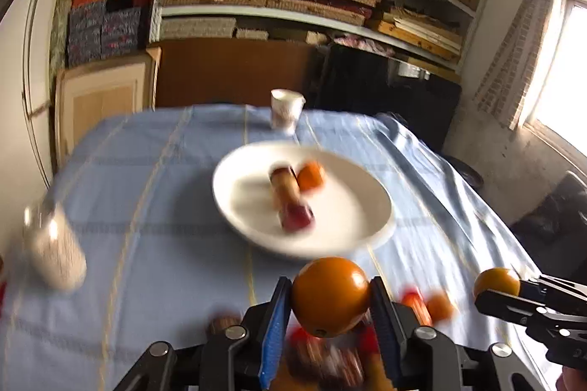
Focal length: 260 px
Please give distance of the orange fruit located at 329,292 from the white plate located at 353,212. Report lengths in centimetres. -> 28.9 centimeters
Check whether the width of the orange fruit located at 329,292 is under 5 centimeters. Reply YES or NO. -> YES
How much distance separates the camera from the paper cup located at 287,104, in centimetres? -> 50.5 centimeters
